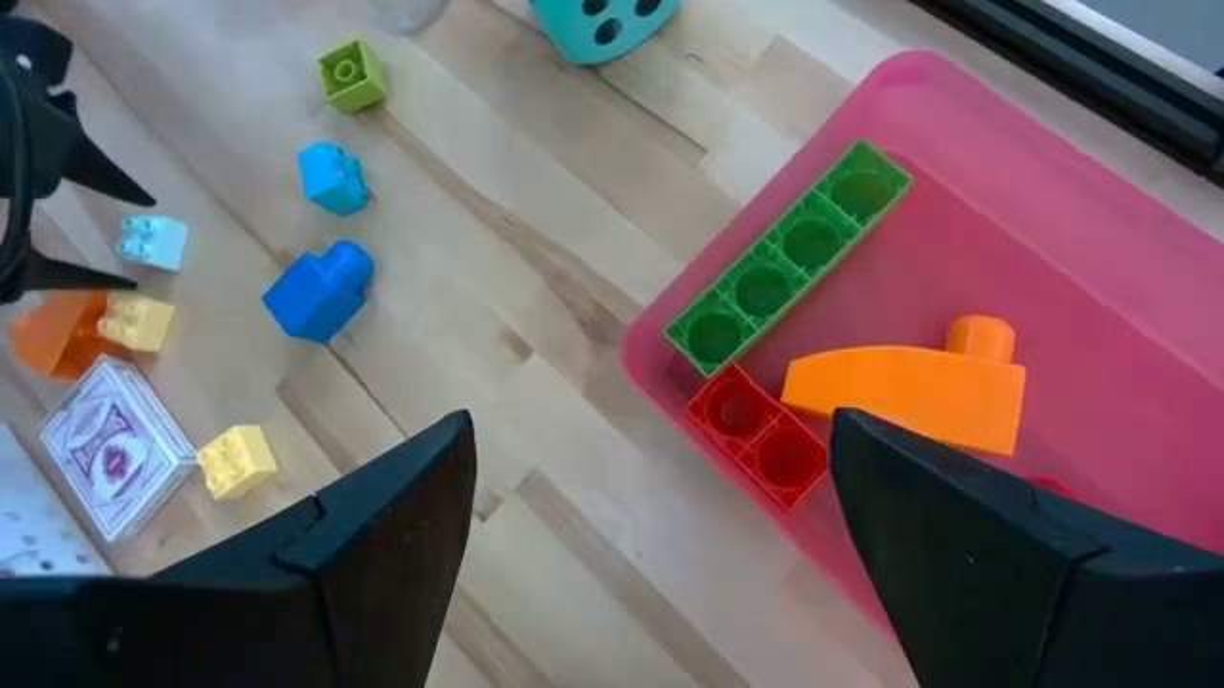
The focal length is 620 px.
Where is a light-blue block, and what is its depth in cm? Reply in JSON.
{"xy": [329, 169], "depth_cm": 35.7}
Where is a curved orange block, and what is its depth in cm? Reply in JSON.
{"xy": [945, 392], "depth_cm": 26.1}
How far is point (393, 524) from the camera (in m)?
0.072
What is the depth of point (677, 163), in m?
0.341
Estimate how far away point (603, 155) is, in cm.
35.3
